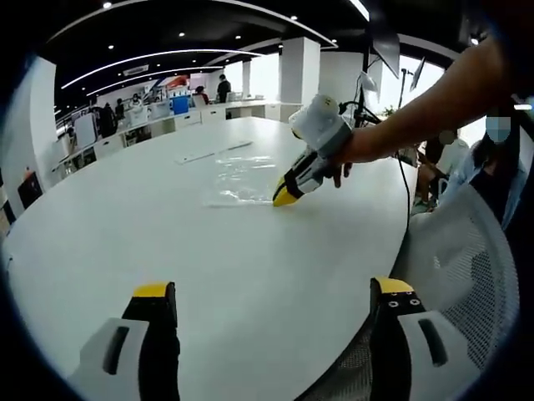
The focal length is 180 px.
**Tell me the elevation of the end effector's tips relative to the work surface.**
0.082 m.

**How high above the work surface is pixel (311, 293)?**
0.000 m.

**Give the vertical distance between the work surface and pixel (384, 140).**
0.154 m.

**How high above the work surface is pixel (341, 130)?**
0.153 m.

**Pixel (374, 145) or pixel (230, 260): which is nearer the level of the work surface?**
Pixel (230, 260).

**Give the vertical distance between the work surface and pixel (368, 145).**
0.140 m.

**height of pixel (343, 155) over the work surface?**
0.114 m.

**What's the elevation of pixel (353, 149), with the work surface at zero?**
0.128 m.

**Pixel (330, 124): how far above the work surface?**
0.160 m.

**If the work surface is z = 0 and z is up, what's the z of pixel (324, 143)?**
0.131 m.

